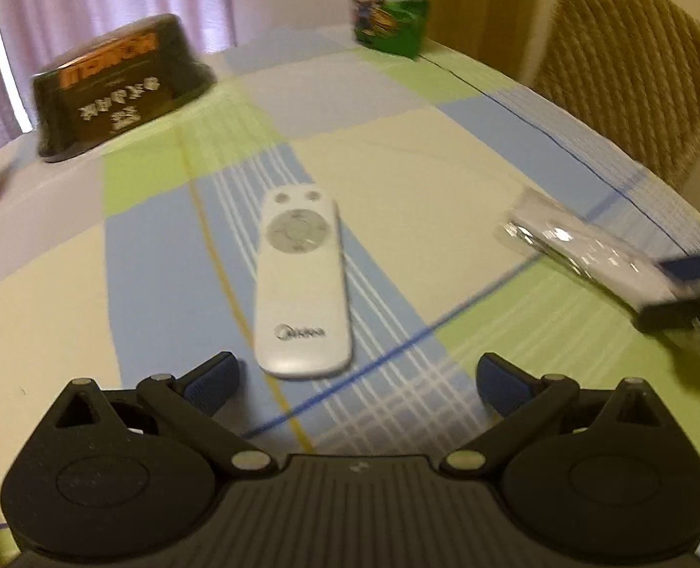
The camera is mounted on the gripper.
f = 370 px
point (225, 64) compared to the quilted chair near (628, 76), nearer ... Point (225, 64)
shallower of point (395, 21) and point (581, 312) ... Point (581, 312)
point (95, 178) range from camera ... 23.8 cm
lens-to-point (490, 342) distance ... 16.4 cm
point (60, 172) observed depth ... 24.7 cm
